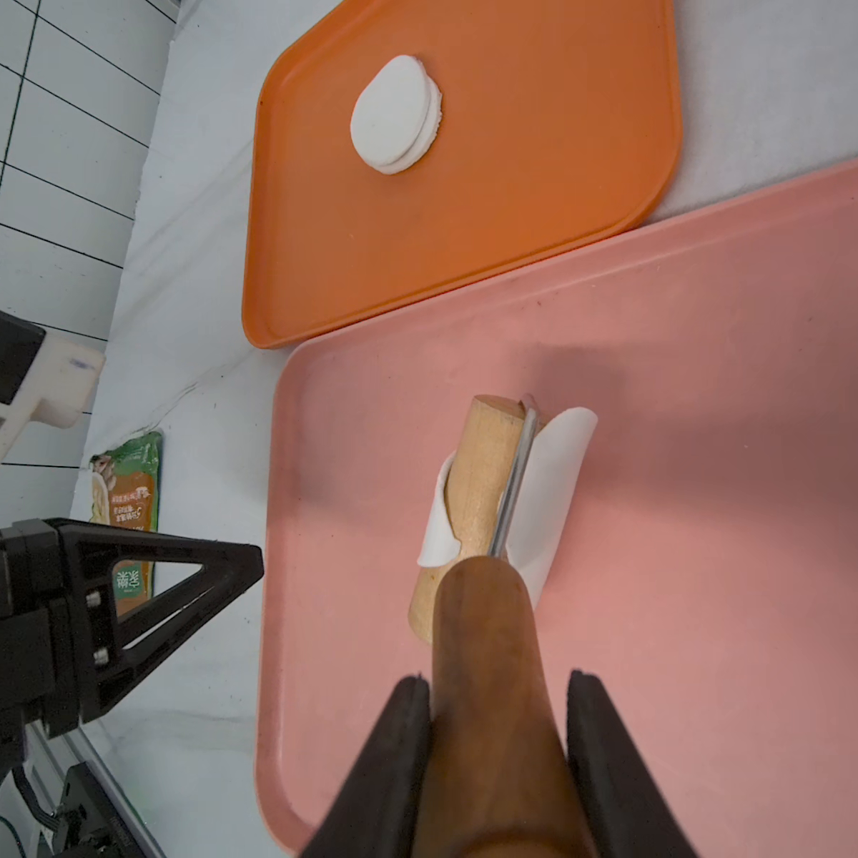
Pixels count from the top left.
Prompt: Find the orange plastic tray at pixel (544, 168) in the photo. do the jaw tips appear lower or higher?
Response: lower

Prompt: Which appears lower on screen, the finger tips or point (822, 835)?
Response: point (822, 835)

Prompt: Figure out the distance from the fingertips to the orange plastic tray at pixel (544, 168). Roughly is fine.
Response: 22 cm

